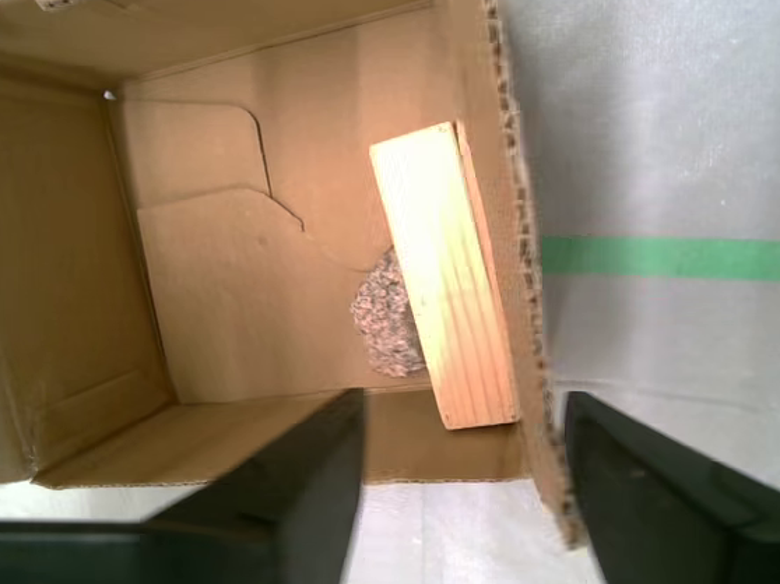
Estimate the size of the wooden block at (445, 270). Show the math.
Physical size ≈ 12.2 cm
Opposite edges: (410, 135), (486, 424)
Apparent size = √((486 − 410)² + (424 − 135)²) = 299 px
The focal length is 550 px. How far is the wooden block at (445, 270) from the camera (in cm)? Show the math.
Depth = focal length × physical size / apparent size = 550 × 12.2 / 299 = 22.4 cm
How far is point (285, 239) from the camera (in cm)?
30.2
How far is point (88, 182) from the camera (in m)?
0.30
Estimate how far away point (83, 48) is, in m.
0.25
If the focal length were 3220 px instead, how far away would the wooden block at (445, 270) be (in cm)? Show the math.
Depth = focal length × physical size / apparent size = 3220 × 12.2 / 299 = 131.4 cm
